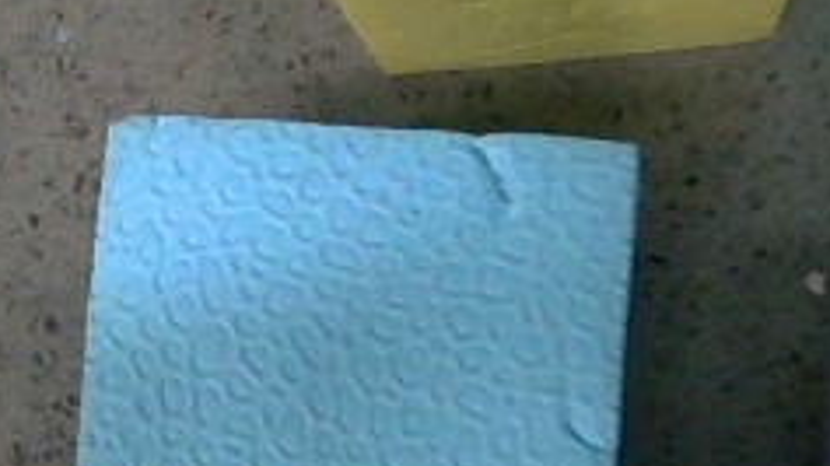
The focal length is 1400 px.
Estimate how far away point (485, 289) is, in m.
0.143
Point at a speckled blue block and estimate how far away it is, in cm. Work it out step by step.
Pixel: (358, 331)
Opposite edges: (86, 391), (617, 422)
Span in the image = sqrt((617 - 86)**2 + (422 - 391)**2) = 532 px
Real span ~ 5.6 cm
Distance = focal length * real span / span in the image = 1400 * 5.6 / 532 = 14.7 cm
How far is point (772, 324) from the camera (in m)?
0.194
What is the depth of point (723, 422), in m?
0.193
